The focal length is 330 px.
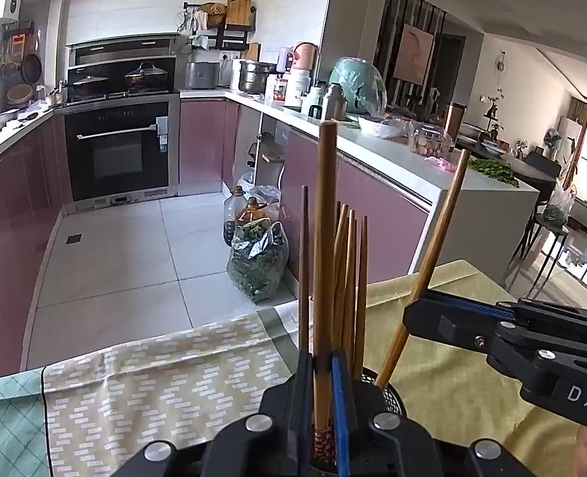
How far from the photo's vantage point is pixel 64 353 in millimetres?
1077

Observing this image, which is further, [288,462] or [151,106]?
[151,106]

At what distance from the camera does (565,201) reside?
176.6 centimetres

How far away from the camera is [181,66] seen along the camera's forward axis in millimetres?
2261

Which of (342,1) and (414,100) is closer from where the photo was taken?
(342,1)

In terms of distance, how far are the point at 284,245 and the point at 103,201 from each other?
1.574m

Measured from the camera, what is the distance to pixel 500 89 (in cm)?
392.1

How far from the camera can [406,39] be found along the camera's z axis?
3050 mm

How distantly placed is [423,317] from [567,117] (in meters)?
7.956

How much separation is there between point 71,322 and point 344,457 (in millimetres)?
1591

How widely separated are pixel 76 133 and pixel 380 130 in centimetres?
194.9

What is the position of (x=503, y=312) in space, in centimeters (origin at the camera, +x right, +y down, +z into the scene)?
(9.9, 3.3, 13.0)

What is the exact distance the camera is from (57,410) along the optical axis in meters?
0.234

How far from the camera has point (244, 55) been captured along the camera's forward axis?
2.510 meters

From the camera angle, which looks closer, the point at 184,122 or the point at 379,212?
the point at 379,212

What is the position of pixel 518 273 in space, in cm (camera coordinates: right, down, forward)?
(202.1, 26.4, 244.9)

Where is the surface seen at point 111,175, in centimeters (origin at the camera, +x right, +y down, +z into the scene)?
(-131.7, -48.2, 208.5)

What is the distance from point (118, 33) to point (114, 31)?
0.048 m

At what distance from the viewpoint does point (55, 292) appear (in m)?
1.357

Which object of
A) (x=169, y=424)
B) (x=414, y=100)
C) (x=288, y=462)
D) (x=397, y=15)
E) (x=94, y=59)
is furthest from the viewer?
(x=414, y=100)

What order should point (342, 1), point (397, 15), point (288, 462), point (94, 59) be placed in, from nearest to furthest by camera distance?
point (288, 462)
point (342, 1)
point (94, 59)
point (397, 15)

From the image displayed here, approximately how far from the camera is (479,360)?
1.173 feet

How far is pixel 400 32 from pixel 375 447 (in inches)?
155.75
